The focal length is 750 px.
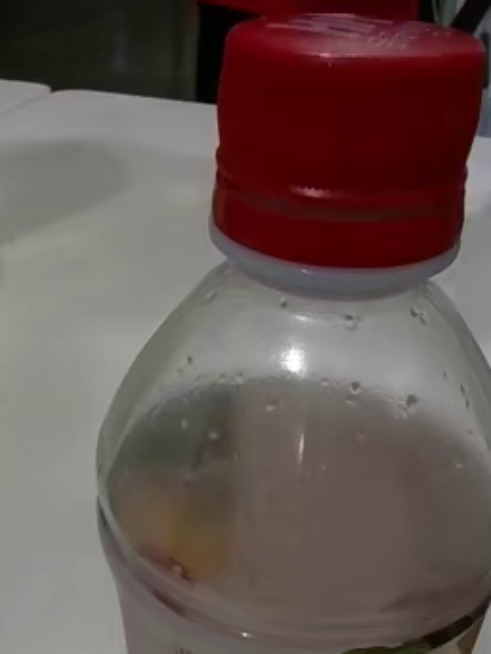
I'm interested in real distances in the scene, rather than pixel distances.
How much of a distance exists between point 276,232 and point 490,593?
0.205 feet

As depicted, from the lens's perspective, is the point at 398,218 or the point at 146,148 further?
the point at 146,148

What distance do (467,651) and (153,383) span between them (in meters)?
0.065

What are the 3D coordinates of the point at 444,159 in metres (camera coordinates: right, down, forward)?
(0.022, -0.018, 0.086)

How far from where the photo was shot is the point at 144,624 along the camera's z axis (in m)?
0.108

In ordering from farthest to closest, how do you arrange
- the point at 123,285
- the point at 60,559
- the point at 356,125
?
the point at 123,285 > the point at 60,559 > the point at 356,125

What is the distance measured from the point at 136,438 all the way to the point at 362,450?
0.032 m

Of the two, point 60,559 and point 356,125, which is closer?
point 356,125

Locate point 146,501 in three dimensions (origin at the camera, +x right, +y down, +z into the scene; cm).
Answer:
(-1.4, 2.4, 10.1)

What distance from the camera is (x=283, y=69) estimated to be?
0.082 m

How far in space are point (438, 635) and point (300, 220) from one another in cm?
6.0

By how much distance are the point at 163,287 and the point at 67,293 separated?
6.2 centimetres

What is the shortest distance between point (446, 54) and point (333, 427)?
4.3cm

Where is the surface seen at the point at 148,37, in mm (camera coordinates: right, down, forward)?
(-536, -1560, 4338)

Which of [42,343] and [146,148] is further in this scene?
[146,148]

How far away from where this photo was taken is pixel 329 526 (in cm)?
9.4

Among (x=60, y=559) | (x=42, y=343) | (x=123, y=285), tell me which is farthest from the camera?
(x=123, y=285)

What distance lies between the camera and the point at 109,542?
108mm

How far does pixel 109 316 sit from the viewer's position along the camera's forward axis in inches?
18.44

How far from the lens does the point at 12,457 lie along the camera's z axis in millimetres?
347

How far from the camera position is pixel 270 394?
0.309 ft

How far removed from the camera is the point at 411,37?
0.287 feet

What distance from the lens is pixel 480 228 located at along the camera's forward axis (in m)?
0.628
